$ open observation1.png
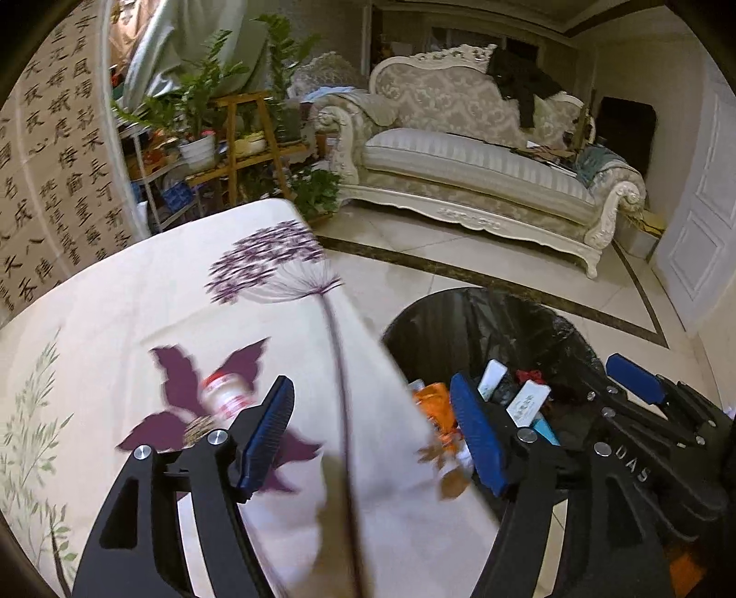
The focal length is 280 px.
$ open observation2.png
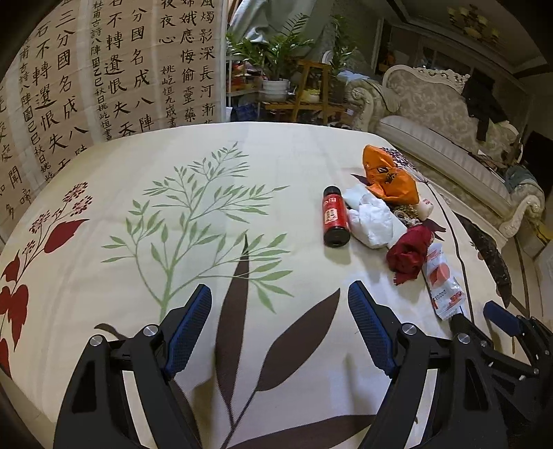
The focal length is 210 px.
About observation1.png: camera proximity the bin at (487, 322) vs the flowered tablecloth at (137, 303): the flowered tablecloth
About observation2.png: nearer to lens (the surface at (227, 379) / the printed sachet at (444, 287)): the surface at (227, 379)
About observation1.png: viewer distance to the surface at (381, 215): 1572 mm
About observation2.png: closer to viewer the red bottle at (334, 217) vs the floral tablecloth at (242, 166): the red bottle
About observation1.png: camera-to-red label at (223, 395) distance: 123 mm
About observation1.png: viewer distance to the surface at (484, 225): 1358 mm
